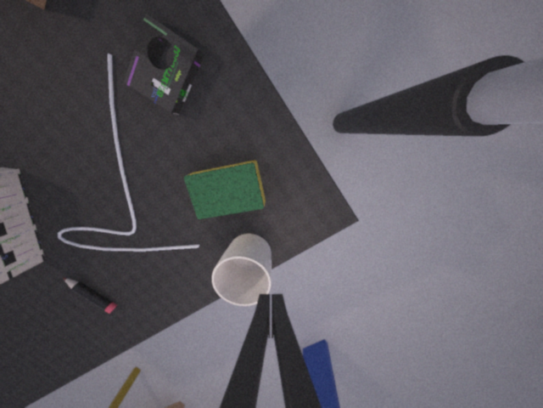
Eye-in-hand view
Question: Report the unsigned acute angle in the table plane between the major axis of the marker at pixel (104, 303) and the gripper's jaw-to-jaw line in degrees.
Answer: 40 degrees.

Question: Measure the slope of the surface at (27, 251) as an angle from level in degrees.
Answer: 90 degrees.

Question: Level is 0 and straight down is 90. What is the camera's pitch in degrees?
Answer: 71 degrees.

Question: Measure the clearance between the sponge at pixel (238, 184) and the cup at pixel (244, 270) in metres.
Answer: 0.048 m.

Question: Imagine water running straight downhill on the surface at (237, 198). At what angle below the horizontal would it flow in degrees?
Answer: 0 degrees.

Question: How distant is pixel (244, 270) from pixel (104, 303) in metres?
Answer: 0.300 m.

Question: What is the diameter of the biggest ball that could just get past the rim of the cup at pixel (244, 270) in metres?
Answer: 0.080 m.

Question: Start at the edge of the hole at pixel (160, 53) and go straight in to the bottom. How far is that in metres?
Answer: 0.013 m.

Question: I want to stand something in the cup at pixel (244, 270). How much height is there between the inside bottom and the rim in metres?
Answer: 0.075 m.

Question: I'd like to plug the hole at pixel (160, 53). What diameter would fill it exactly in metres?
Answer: 0.035 m.

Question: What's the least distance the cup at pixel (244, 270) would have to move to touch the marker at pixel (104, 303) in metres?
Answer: 0.272 m.

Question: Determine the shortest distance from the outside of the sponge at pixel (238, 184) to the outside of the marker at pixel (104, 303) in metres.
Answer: 0.294 m.

